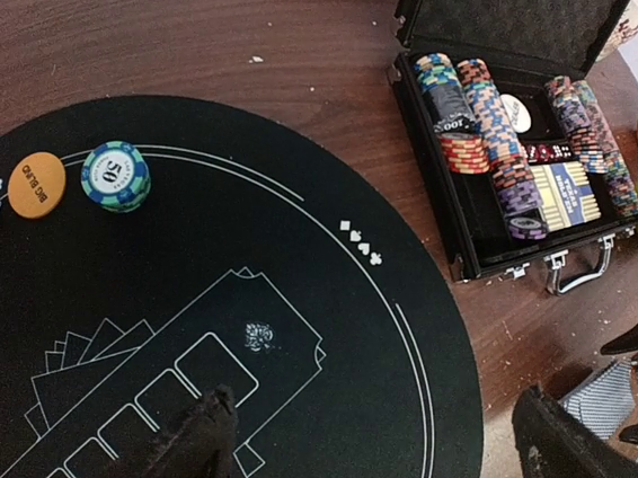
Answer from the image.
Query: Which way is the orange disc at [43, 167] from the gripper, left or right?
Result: left
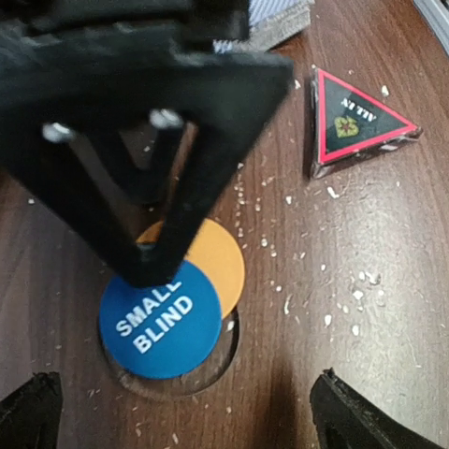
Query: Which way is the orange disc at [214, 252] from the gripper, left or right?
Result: right
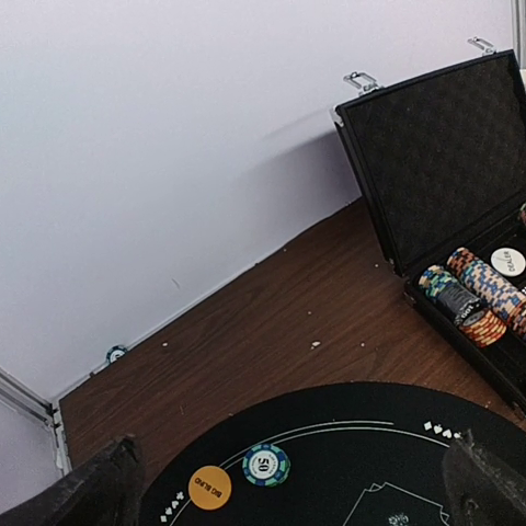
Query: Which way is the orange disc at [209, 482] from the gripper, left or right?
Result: left
